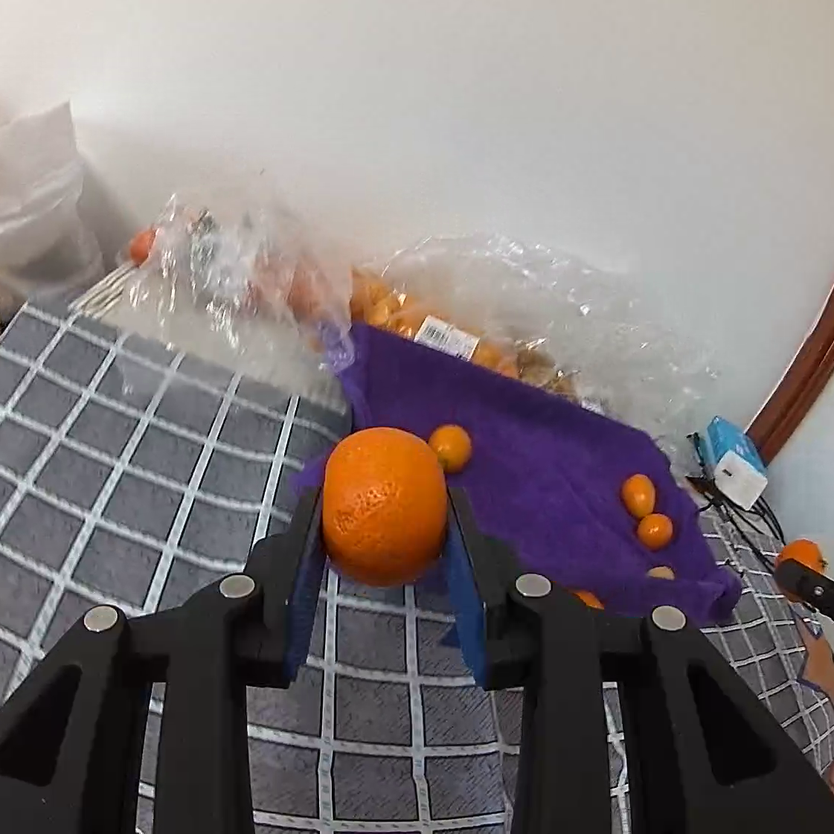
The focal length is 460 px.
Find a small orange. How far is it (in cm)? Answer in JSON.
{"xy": [449, 443], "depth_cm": 30.2}
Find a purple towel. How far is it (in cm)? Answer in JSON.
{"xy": [548, 466], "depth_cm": 36.9}
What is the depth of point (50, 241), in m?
0.363
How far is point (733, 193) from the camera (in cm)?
43.1
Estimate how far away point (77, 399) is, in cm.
23.0
